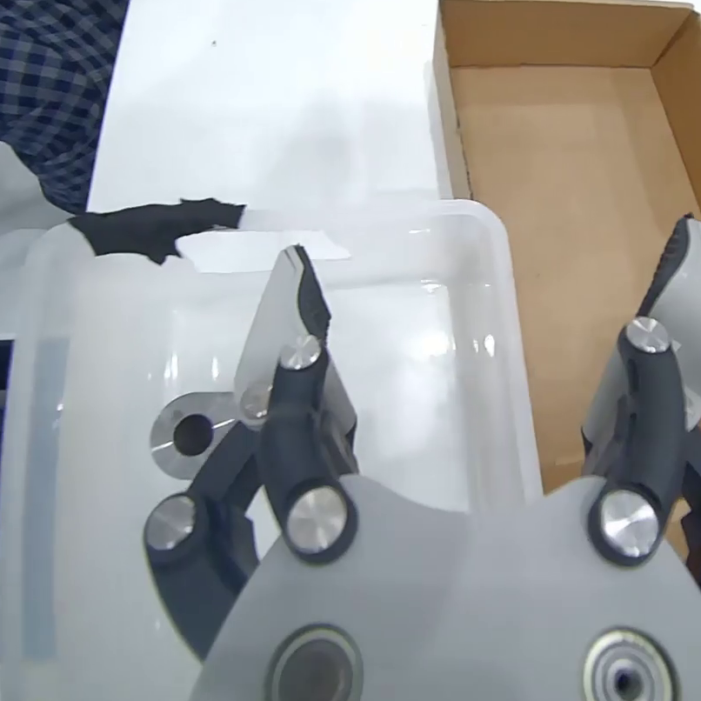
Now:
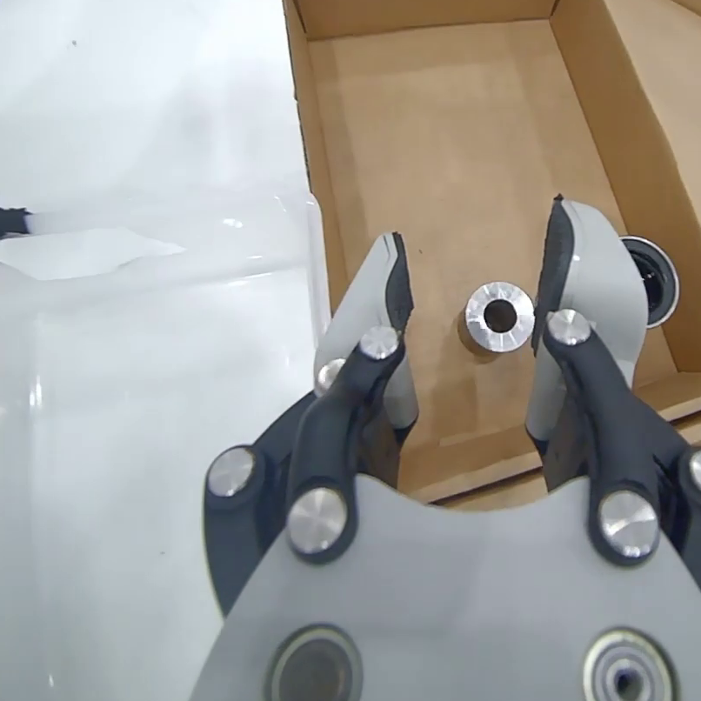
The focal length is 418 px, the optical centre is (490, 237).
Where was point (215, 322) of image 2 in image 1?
[348, 327]
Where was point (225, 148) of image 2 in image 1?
[359, 160]
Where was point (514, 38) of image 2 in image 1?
[620, 83]
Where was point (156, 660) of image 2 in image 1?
hidden
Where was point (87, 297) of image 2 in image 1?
[226, 292]
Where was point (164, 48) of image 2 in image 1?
[302, 59]
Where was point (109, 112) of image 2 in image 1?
[248, 114]
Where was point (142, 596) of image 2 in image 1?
hidden
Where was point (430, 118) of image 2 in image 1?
[546, 151]
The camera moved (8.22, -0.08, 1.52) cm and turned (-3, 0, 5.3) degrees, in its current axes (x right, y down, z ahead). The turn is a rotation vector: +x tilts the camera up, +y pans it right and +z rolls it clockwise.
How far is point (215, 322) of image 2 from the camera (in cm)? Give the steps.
In image 1: (348, 327)
Lens distortion: small
With the camera's turn undone = (348, 327) rotated by (3, 0, -5.3) degrees = (357, 317)
Disparity in x = 357 - 215 = 142 px
Pixels from centre = 357 - 490 = -133 px
Depth = (focal length · move right - pixels from centre · move ahead) / disparity = (418 · 8.22 - (-133) · 1.52) / 142 = (3435.96 - (-202.16)) / 142 = 3638.12 / 142 = 25.6 cm
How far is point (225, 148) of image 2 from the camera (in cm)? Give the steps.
In image 1: (359, 160)
Lens distortion: small
With the camera's turn undone = (359, 160) rotated by (3, 0, -5.3) degrees = (350, 150)
Disparity in x = 350 - 225 = 125 px
Pixels from centre = 350 - 490 = -140 px
Depth = (focal length · move right - pixels from centre · move ahead) / disparity = (418 · 8.22 - (-140) · 1.52) / 125 = (3435.96 - (-212.8)) / 125 = 3648.76 / 125 = 29.2 cm
